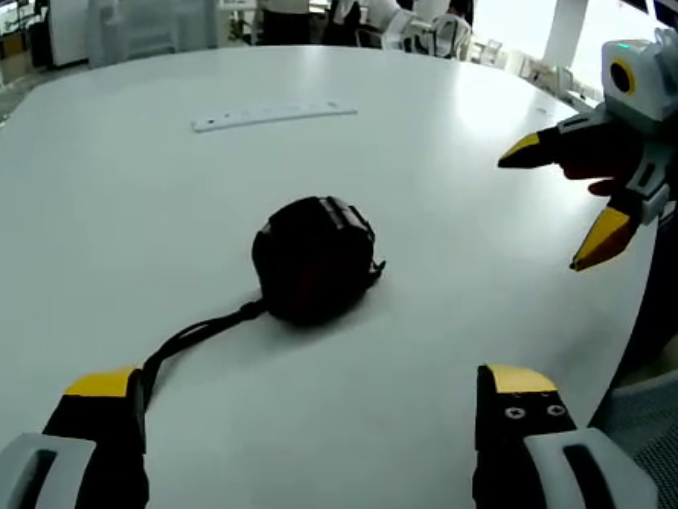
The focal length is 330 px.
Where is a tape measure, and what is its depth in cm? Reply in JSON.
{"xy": [314, 259], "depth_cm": 20.6}
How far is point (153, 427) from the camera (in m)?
0.155
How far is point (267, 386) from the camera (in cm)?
19.5
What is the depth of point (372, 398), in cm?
19.5
